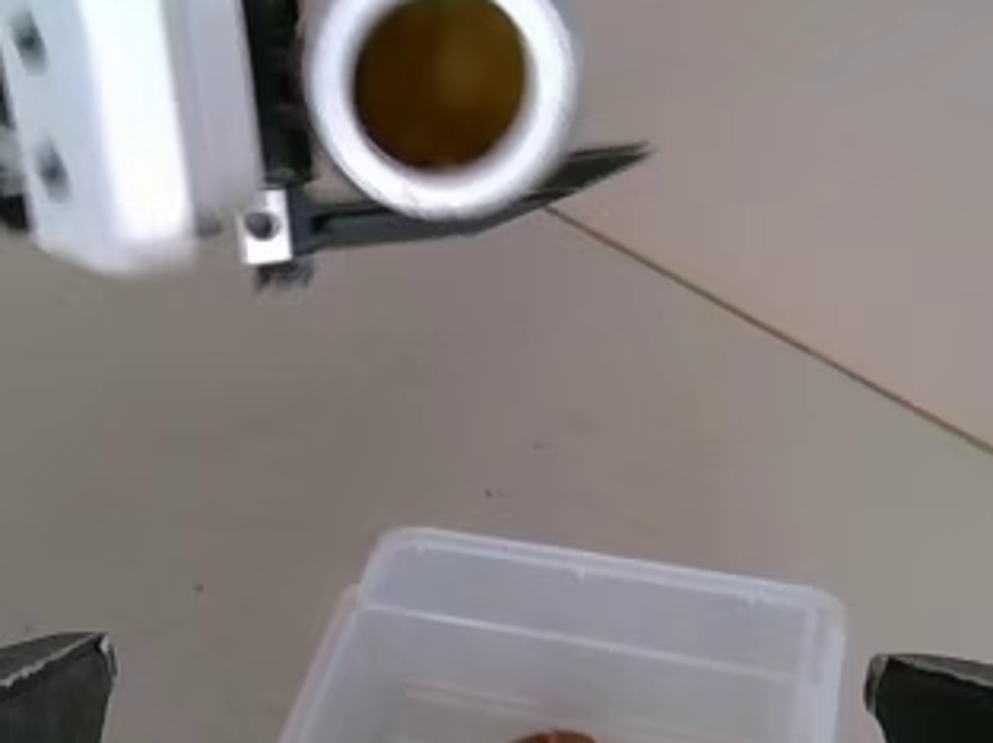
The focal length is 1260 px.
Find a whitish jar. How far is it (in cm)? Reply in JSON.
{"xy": [439, 77], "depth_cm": 21.3}
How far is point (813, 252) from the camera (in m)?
0.402
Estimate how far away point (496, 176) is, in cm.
21.6
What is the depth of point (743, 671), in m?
0.295
